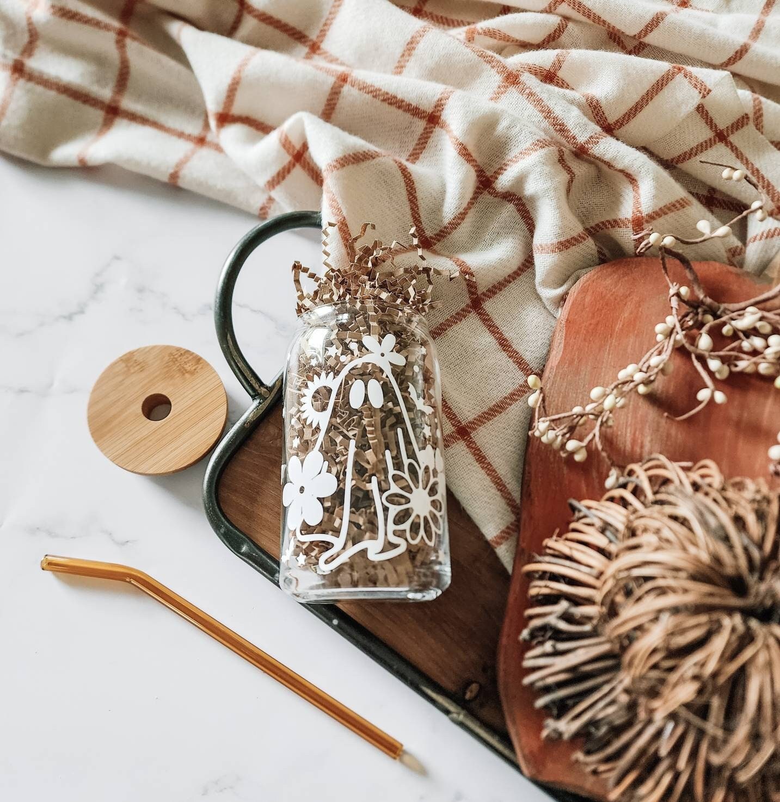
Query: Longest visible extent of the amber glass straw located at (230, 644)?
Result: 0.196 meters
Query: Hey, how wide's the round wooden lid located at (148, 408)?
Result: 0.070 meters
